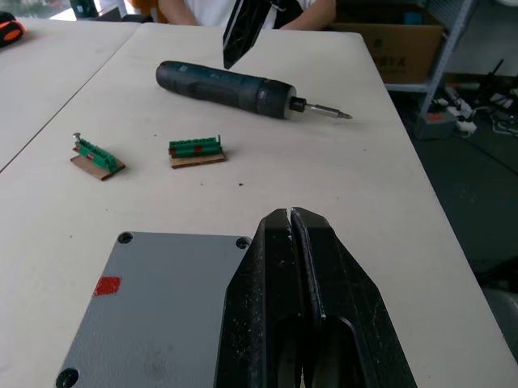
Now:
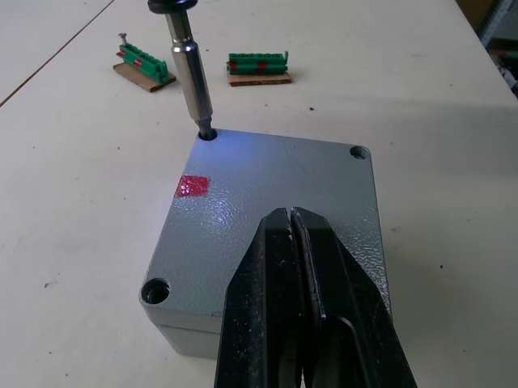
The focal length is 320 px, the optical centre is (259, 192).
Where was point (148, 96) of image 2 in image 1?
[99, 184]
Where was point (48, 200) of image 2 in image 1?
[4, 292]
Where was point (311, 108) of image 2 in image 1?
[240, 184]
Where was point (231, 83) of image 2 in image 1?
[172, 166]
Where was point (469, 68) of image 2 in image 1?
[382, 131]
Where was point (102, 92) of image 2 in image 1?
[59, 184]
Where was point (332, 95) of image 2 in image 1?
[260, 170]
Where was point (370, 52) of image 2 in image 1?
[297, 124]
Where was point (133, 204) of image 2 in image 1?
[78, 289]
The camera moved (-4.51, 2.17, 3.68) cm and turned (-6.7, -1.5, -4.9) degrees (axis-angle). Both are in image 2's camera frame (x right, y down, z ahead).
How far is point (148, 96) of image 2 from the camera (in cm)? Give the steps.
Match in image 1: (99, 184)
Lens distortion: small
Corrected for the turn = (99, 184) rotated by (6.7, 1.5, 4.9) degrees = (110, 133)
Disparity in x = 110 − 148 = -38 px
Pixels from centre = 110 − 259 = -149 px
Depth = (focal length × move right − pixels from centre × move ahead) ÷ disparity = (320 × (-4.51) − (-149) × 3.68) ÷ (-38) = (-1443.2 − (-548.32)) ÷ (-38) = -894.88 ÷ (-38) = 23.5 cm
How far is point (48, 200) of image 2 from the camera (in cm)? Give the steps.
Match in image 1: (4, 292)
Lens distortion: too large to triangulate
Depth by eye ≈ 17.2 cm
